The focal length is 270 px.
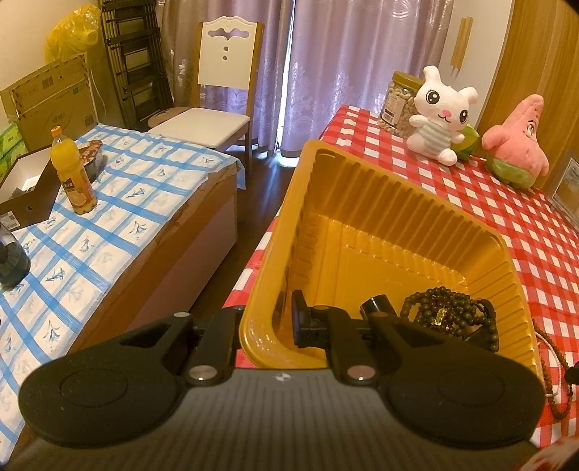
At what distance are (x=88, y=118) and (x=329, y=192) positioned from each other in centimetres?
133.4

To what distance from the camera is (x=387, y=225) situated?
268 mm

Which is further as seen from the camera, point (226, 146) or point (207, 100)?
point (207, 100)

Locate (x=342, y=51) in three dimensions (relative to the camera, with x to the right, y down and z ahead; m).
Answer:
(0.319, -0.947, 1.188)

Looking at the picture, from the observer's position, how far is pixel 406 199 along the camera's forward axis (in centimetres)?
25.0

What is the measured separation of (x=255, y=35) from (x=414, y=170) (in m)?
1.083

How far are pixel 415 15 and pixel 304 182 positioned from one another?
1404mm

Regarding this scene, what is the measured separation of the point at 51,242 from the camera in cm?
55.2

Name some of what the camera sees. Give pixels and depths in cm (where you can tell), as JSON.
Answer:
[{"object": "small black cylinder", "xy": [375, 303], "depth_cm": 19.6}, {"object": "jar", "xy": [398, 98], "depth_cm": 48.1}, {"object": "juice bottle", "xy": [72, 174], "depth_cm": 56.6}, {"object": "chair", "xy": [217, 101], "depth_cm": 160.6}, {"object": "dark bead necklace", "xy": [449, 319]}, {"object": "yellow tray", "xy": [398, 203], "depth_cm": 25.3}]

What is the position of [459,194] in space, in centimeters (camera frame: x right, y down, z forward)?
(32.2, -6.4, 41.6)

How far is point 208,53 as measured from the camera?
1.165 m

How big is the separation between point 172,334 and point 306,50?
1.565 metres

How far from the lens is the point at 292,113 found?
4.987 feet

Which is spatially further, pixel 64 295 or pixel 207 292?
pixel 207 292

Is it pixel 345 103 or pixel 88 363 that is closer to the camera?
pixel 88 363

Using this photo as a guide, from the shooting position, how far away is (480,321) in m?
0.179

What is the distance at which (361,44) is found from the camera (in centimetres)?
114.0

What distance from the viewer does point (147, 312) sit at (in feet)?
2.205
